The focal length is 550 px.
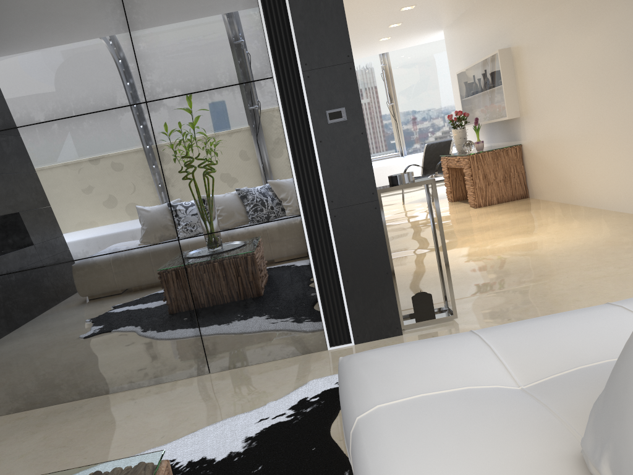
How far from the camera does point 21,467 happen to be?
99.0 inches

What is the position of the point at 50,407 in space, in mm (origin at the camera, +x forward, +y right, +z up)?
(3202, -1551, -991)

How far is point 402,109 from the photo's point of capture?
12.7 meters

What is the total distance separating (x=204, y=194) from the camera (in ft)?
10.1

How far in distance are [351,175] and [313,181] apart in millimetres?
216

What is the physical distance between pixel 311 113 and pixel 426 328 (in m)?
1.43

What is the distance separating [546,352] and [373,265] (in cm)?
170

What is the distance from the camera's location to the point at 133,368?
10.5 feet

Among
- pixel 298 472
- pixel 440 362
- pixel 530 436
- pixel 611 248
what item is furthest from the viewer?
pixel 611 248

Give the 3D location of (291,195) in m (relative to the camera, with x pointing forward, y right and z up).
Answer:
(3.10, -0.14, 0.24)

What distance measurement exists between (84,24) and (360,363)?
2.40 m

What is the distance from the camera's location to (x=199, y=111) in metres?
3.02

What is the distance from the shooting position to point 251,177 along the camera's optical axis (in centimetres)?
308

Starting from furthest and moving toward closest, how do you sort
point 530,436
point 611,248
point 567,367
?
point 611,248, point 567,367, point 530,436

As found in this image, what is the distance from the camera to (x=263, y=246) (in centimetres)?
314

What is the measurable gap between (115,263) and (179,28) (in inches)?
52.9

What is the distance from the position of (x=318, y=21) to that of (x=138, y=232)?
60.5 inches

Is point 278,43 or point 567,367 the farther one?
point 278,43

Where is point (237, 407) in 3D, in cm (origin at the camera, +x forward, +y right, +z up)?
(269, -39, -84)

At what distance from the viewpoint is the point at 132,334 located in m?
3.18

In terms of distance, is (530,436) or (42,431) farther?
(42,431)

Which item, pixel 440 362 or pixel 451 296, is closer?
pixel 440 362

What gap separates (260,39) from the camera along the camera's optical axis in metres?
2.98
